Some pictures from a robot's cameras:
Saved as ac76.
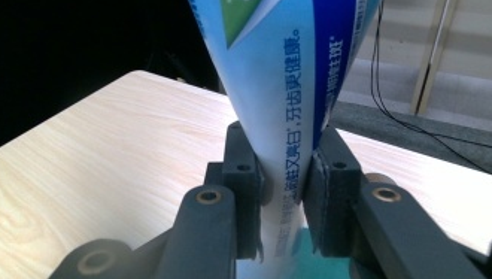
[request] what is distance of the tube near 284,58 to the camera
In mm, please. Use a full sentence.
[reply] Relative to the camera, the tube near 284,58 sits at a depth of 61 millimetres.
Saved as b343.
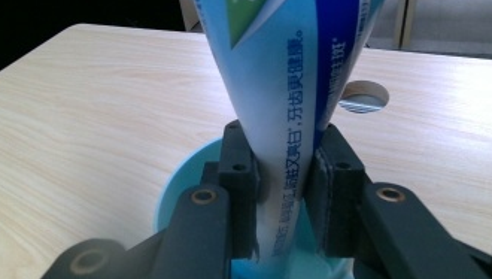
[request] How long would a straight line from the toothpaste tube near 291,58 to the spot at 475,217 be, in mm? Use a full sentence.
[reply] The distance from the toothpaste tube near 291,58 to the spot at 475,217 is 223 millimetres.
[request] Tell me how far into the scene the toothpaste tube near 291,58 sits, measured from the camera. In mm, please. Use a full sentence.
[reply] Along the camera's viewing axis, the toothpaste tube near 291,58 is 61 millimetres out.
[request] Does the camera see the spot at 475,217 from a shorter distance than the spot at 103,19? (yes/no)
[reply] yes
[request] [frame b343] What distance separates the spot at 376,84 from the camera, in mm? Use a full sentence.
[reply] The range from the camera to the spot at 376,84 is 324 millimetres.
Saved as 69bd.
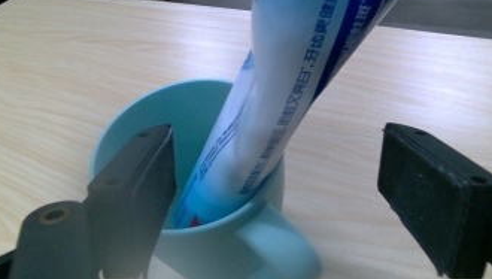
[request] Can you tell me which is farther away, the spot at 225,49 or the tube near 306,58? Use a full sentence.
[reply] Between the spot at 225,49 and the tube near 306,58, the more distant from the lens is the spot at 225,49.
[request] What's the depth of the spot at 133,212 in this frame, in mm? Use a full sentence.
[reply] The depth of the spot at 133,212 is 70 millimetres.
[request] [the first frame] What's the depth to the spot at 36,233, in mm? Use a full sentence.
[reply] From the lens, the spot at 36,233 is about 400 millimetres away.
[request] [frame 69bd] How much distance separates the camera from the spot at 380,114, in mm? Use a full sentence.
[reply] The camera is separated from the spot at 380,114 by 275 millimetres.
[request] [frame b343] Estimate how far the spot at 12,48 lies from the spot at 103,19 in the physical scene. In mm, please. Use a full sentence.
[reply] The Euclidean distance from the spot at 103,19 to the spot at 12,48 measures 307 millimetres.
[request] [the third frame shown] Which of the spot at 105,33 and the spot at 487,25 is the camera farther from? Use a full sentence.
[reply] Comparing the spot at 105,33 with the spot at 487,25, the object at greater depth is the spot at 487,25.
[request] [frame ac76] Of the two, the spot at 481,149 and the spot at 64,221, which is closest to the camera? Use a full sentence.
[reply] Of the spot at 64,221 and the spot at 481,149, the one nearer the lens is the spot at 64,221.
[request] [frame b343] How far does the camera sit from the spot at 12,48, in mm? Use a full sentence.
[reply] The distance from the camera to the spot at 12,48 is 940 millimetres.
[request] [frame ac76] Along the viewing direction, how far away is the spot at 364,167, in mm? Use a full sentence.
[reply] The z-distance from the camera to the spot at 364,167 is 426 millimetres.
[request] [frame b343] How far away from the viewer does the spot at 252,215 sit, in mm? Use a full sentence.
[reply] The range from the camera to the spot at 252,215 is 82 millimetres.
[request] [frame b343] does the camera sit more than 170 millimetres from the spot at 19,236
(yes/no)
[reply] yes
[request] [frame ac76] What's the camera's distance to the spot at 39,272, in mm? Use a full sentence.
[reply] Judging by eye, the spot at 39,272 is 359 millimetres from the camera.
